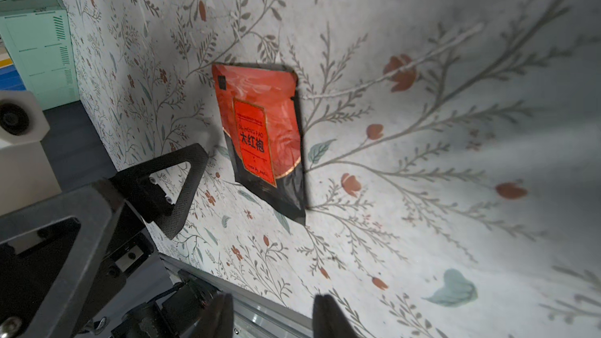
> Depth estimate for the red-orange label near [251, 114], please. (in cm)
I'd say 16.7 centimeters.
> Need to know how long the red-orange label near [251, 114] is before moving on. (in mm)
It comes to about 49 millimeters.
